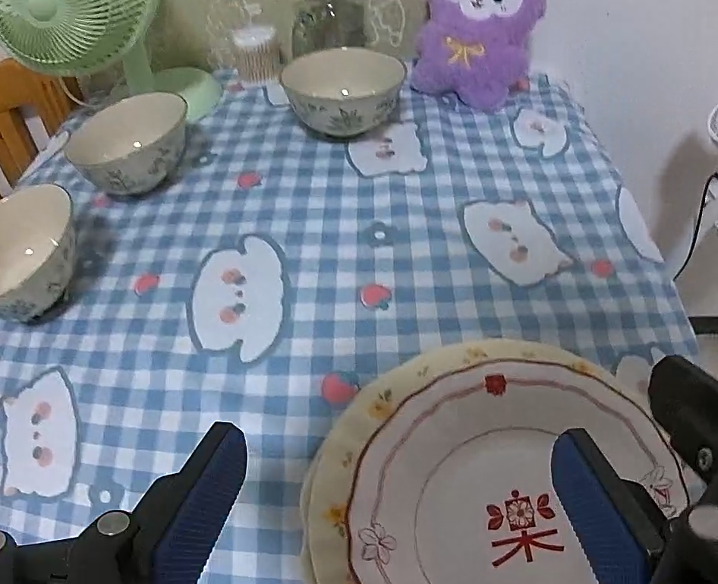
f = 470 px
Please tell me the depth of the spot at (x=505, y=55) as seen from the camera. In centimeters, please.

45.8

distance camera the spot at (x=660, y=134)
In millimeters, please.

638

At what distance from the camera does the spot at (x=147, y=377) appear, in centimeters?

30.1

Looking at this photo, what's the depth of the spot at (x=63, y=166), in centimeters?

46.9

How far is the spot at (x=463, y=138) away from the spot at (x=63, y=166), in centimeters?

46.9

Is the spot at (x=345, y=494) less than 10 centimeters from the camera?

Nope.

